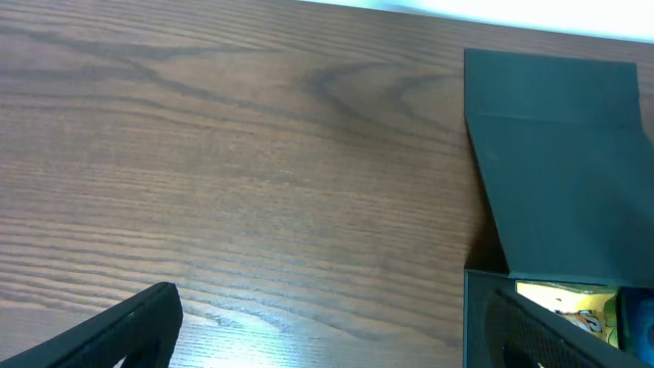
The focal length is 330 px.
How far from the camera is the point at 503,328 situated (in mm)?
86

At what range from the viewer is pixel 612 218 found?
29.0cm

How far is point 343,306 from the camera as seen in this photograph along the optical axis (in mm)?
323

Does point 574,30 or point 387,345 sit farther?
point 574,30

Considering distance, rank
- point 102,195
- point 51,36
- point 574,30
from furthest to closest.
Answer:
point 574,30
point 51,36
point 102,195

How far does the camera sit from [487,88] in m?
0.367

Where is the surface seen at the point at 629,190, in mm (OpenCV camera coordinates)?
(284, 6, 312)

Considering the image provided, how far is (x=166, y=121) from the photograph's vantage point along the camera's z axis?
34.5cm

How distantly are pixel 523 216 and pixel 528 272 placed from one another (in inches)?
2.14

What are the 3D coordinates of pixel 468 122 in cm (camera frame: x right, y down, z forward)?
(14.8, -6.7, 35.5)

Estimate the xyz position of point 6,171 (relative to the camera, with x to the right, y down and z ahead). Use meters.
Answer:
(-0.325, -0.014, 0.330)

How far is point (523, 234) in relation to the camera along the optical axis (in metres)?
0.273

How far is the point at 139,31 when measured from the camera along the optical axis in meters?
0.360

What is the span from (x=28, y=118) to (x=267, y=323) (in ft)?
1.061

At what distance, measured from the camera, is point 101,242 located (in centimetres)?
32.2

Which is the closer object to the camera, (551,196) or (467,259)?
(551,196)

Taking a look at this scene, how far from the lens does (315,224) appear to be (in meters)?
0.334

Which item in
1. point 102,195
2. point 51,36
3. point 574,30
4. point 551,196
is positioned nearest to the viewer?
point 551,196

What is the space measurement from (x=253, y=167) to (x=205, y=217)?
69 mm

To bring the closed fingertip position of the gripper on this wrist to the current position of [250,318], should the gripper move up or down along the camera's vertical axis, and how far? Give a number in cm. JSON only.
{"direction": "down", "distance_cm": 9.4}

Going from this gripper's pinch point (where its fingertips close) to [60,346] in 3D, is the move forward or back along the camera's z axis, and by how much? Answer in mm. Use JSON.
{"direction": "back", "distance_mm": 36}

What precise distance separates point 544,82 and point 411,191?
7.94 inches

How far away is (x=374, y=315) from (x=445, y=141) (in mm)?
193

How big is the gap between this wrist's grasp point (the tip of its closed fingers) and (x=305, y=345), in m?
0.252

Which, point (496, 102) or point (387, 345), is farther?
point (496, 102)

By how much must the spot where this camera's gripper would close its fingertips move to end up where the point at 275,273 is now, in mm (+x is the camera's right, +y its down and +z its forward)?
(-53, 53, 230)

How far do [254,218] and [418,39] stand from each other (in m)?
0.267
